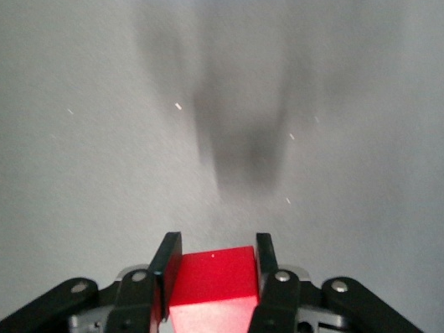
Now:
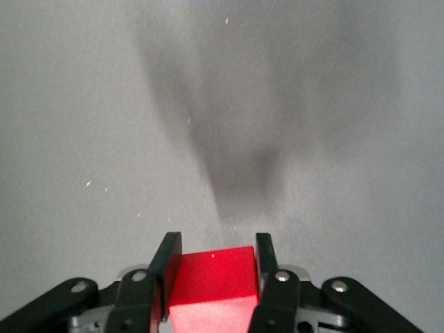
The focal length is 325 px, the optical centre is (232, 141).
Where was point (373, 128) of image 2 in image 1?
[376, 288]
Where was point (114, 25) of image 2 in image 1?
[191, 191]
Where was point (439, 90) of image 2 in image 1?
[430, 271]
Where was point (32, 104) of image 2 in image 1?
[99, 235]
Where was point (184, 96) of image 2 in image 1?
hidden
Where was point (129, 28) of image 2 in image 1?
[204, 195]
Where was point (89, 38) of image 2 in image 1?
[165, 196]
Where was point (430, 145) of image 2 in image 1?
[413, 304]
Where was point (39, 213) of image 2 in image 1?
hidden
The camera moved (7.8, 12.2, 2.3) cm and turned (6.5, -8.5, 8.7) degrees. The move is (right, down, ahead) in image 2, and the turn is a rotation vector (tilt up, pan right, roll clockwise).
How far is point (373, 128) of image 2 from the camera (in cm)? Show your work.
In image 1: (376, 288)
Lens distortion: small
With the camera's turn undone = (376, 288) rotated by (-6.5, 8.5, -8.7) degrees = (477, 319)
Disparity in y = 319 − 128 = 191 px
Pixels from centre = 319 − 141 = 178 px
Depth = (focal length × move down − pixels from centre × move ahead) / disparity = (325 × 12.2 − 178 × 2.3) / 191 = (3965 − 409.4) / 191 = 3555.6 / 191 = 18.6 cm
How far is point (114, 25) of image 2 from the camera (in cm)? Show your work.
In image 1: (191, 191)
Lens distortion: small
With the camera's turn undone = (191, 191) rotated by (-6.5, 8.5, -8.7) degrees = (250, 231)
Disparity in y = 231 − 25 = 206 px
Pixels from centre = 231 − 141 = 90 px
Depth = (focal length × move down − pixels from centre × move ahead) / disparity = (325 × 12.2 − 90 × 2.3) / 206 = (3965 − 207) / 206 = 3758 / 206 = 18.2 cm
